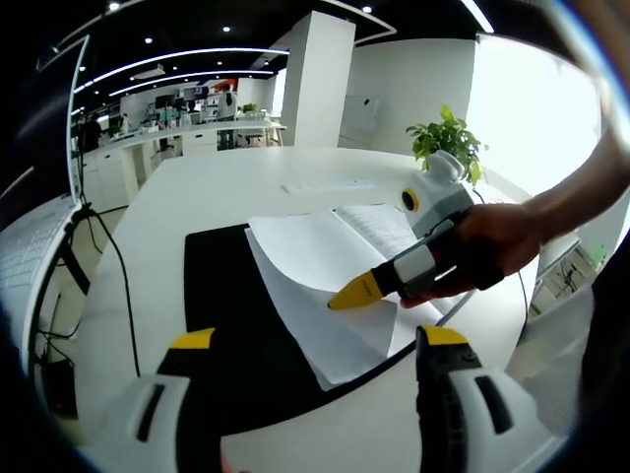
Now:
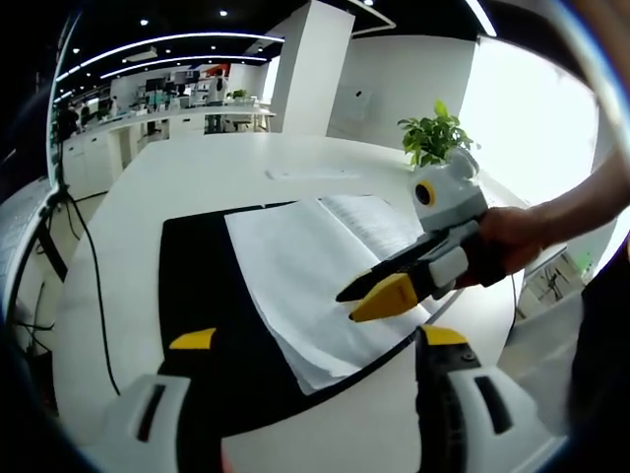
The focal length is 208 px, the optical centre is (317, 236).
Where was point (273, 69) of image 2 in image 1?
[280, 82]
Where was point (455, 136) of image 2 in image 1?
[463, 139]
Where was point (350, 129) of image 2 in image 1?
[361, 138]
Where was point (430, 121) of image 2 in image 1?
[438, 126]
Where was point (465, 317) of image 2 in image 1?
[476, 317]
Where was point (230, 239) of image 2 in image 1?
[252, 252]
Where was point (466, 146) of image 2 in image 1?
[473, 148]
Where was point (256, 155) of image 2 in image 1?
[270, 169]
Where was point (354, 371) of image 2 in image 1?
[370, 369]
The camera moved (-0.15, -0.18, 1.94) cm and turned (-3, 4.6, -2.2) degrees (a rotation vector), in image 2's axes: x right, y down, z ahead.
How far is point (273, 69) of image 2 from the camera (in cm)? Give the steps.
Match in image 1: (280, 82)
Lens distortion: too large to triangulate
Estimated depth ≈ 459.5 cm
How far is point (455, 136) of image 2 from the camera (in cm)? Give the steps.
Match in image 1: (463, 139)
Lens distortion: too large to triangulate
Estimated depth ≈ 68.3 cm
